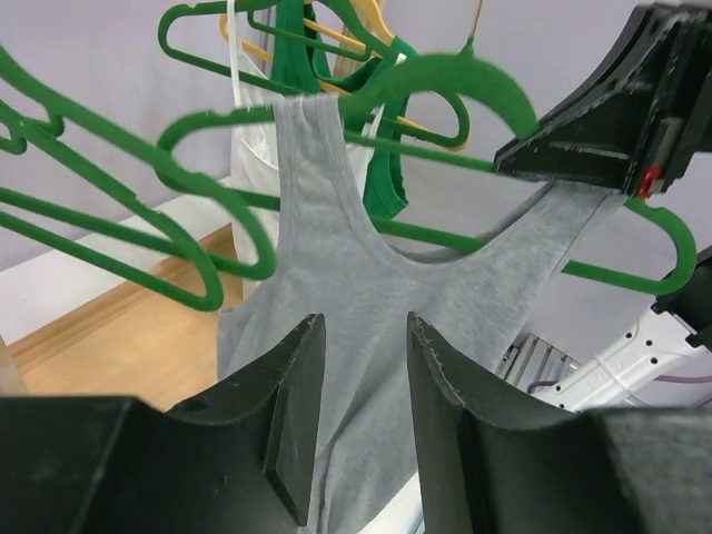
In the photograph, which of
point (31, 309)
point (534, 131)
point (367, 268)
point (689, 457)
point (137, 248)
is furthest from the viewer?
point (137, 248)

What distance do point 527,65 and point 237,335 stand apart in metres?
0.56

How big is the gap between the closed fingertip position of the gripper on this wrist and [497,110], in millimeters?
193

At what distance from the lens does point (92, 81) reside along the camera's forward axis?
2.108ft

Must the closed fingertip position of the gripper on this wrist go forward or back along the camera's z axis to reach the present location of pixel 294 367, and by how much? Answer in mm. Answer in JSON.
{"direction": "back", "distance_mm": 54}

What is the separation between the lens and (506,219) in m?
0.32

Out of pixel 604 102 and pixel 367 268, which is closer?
pixel 604 102

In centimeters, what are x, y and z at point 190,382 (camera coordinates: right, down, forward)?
(-24.3, 16.3, 61.4)

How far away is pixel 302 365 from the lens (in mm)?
96

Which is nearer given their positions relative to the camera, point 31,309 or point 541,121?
point 541,121

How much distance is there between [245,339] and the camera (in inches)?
15.71

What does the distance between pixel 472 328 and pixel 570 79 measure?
1.480 ft

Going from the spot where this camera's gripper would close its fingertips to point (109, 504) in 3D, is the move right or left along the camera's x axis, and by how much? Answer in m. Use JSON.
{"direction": "left", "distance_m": 0.019}

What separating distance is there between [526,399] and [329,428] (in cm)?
39.4

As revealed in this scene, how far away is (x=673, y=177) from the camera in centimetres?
25.1

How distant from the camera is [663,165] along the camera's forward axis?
252mm

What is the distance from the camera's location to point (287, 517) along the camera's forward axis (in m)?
0.09

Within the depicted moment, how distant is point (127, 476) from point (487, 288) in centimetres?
33.3

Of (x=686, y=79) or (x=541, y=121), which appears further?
(x=541, y=121)

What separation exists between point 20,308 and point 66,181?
8.23 inches

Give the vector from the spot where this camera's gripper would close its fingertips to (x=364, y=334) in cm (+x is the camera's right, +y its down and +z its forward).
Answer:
(0.1, 3.9, 22.8)

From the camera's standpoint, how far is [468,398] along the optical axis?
0.08 m

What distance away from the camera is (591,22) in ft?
1.88

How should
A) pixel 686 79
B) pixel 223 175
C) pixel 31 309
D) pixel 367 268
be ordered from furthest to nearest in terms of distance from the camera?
1. pixel 223 175
2. pixel 31 309
3. pixel 367 268
4. pixel 686 79

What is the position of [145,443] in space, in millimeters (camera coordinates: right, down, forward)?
(-18, 15, 36)

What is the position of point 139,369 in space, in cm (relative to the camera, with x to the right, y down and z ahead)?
(-31.3, 14.4, 60.8)

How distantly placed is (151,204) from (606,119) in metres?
0.83
